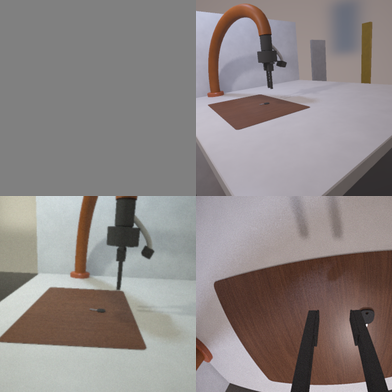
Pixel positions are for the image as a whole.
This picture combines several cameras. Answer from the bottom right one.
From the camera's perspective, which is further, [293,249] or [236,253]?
[236,253]

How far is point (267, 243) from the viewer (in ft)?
0.485

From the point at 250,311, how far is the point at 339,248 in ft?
0.504

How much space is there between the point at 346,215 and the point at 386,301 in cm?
11.3

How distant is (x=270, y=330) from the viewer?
20.3cm

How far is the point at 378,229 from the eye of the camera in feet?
0.347

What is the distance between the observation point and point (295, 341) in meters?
0.199

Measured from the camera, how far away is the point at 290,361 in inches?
8.99

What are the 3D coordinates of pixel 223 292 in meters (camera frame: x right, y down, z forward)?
(-0.116, -0.003, 0.199)

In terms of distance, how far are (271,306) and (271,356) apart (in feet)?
0.381

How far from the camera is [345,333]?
17.0 cm

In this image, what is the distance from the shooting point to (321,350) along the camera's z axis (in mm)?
195

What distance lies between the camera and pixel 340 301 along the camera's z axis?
0.151 metres

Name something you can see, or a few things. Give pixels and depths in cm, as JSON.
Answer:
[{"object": "key", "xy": [367, 315], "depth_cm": 14.6}]

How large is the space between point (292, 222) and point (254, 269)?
0.246ft

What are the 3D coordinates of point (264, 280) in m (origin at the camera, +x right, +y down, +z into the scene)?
(-0.038, -0.017, 0.168)
